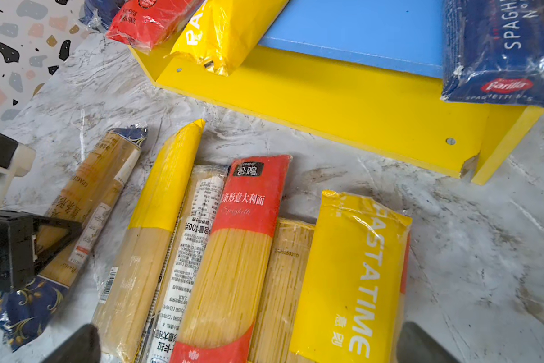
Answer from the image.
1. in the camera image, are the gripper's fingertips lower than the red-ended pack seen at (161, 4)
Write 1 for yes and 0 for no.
1.
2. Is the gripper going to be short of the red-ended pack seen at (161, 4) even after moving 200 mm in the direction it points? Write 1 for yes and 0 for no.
1
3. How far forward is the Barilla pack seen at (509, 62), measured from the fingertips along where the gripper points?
It's 135 mm.
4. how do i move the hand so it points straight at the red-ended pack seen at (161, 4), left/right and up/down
Move 93 mm left and 86 mm up to align with the red-ended pack seen at (161, 4).
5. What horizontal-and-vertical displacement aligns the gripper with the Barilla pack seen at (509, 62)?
Move 167 mm right and 56 mm up to align with the Barilla pack seen at (509, 62).
